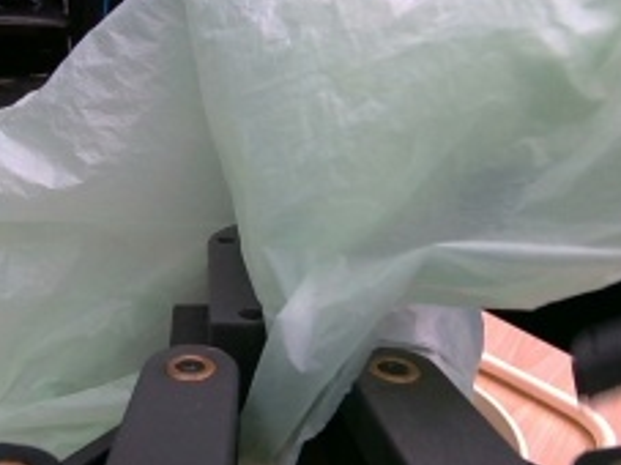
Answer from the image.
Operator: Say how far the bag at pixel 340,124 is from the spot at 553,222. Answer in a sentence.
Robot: The 3D distance between the bag at pixel 340,124 and the spot at 553,222 comes to 1.2 in.
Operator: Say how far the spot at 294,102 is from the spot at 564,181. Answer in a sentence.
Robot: The 3D distance between the spot at 294,102 and the spot at 564,181 comes to 1.4 in.
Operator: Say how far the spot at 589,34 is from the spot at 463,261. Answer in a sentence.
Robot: The 3D distance between the spot at 589,34 and the spot at 463,261 comes to 1.3 in.
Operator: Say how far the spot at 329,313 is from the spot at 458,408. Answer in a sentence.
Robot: The 3D distance between the spot at 329,313 and the spot at 458,408 comes to 0.7 in.
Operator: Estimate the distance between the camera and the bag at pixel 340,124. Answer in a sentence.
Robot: The bag at pixel 340,124 is at a depth of 3.2 in.
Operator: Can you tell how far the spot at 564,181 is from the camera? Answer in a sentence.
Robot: The camera sees the spot at 564,181 at a depth of 3.2 in.
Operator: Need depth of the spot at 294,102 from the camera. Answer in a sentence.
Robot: The camera is separated from the spot at 294,102 by 3.3 in.
